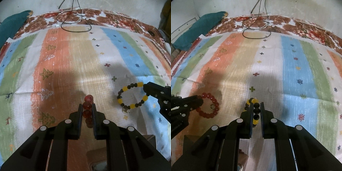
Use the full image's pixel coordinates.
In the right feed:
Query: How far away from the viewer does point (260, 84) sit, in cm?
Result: 22.8 centimetres, roughly.
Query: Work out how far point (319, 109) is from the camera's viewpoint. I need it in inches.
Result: About 6.9 inches.
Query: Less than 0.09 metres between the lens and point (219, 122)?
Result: no
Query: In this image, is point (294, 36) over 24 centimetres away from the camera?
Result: yes
